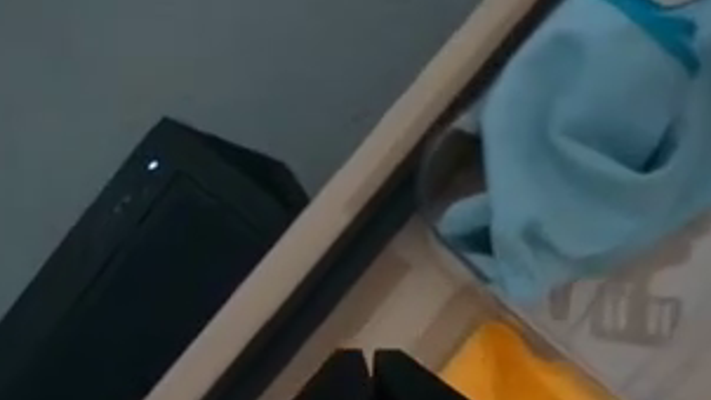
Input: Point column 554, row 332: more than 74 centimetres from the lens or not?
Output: No
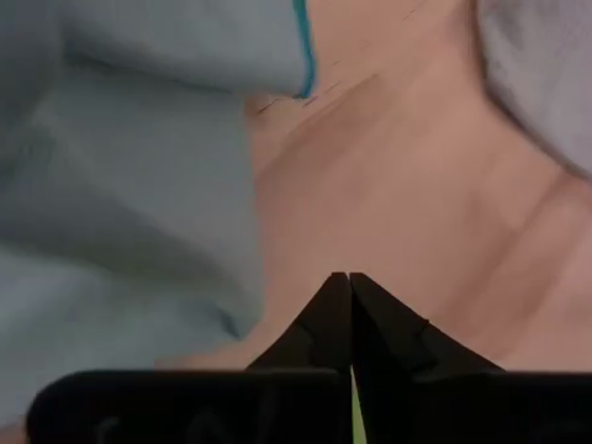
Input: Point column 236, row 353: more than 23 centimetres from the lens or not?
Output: No
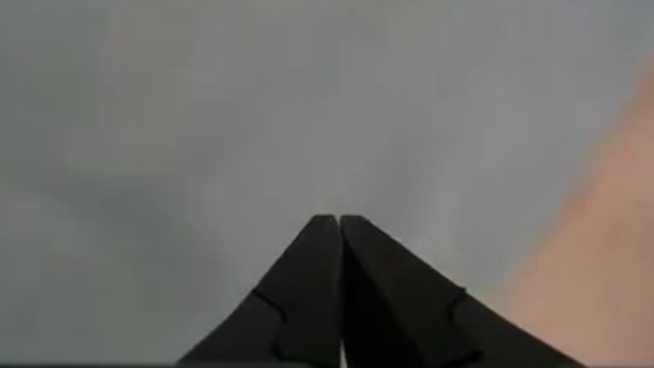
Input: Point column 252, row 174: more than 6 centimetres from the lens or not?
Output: Yes
